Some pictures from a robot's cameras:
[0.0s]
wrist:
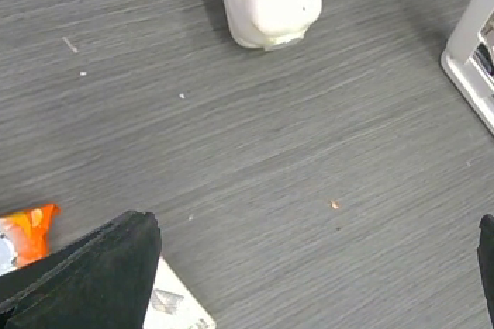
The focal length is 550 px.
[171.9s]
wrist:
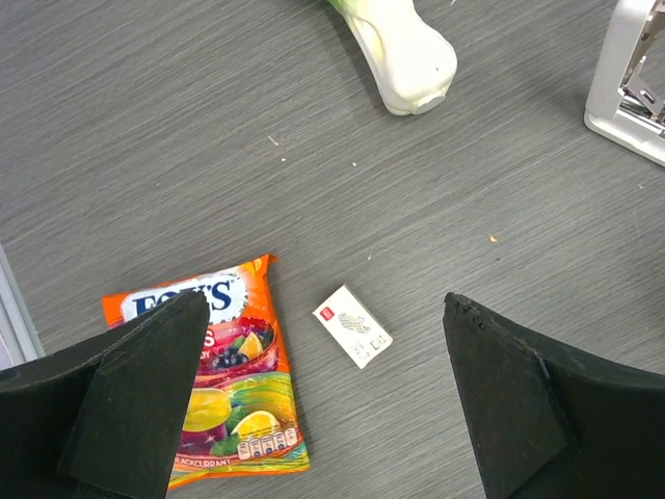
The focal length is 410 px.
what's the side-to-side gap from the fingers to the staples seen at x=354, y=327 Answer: Right 0.018 m
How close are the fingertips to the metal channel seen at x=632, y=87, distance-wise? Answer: About 0.254 m
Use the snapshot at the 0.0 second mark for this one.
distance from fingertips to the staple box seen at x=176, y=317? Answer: About 0.181 m
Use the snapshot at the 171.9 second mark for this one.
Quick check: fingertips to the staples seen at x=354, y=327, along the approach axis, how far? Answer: About 0.061 m
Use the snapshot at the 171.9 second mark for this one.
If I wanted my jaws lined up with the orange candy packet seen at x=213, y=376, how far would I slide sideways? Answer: Left 0.079 m
